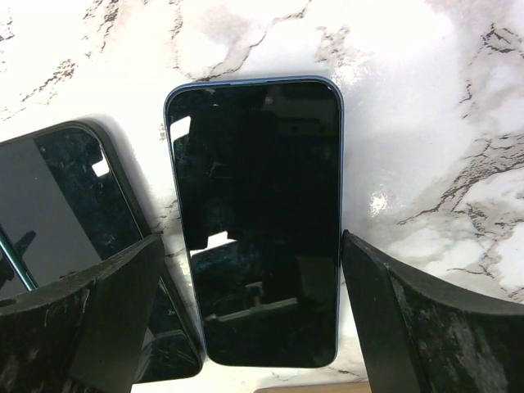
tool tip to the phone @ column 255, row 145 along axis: 2.2 cm
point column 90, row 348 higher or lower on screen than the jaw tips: Lower
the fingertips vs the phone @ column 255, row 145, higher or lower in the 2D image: Lower
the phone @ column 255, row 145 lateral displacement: Right by 0.3 cm
